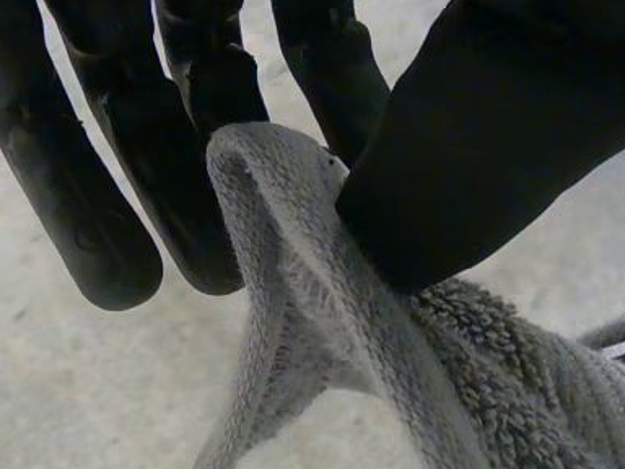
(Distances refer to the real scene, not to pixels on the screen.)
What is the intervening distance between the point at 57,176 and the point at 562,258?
894 mm

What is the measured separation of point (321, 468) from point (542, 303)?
390mm

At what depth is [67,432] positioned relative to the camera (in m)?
0.655

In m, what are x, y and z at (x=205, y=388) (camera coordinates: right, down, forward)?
(-0.122, 0.176, 0.714)

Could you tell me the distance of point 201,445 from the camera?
69.4 cm

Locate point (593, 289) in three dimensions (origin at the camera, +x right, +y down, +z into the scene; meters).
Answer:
(0.402, 0.080, 0.924)

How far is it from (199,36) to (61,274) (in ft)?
1.999

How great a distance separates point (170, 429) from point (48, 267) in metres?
0.224

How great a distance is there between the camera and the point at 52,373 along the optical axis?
66.7cm

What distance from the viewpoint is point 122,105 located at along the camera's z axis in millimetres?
138

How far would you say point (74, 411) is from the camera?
2.175 feet

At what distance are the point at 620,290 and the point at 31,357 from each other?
0.800 metres

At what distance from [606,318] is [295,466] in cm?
50.4

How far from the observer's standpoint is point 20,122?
0.126m

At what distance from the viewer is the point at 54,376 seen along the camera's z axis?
66.7cm

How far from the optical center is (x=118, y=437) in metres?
0.670

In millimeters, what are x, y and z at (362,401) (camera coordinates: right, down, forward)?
(60, 204, 768)

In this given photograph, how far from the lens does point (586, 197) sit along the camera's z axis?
962 millimetres
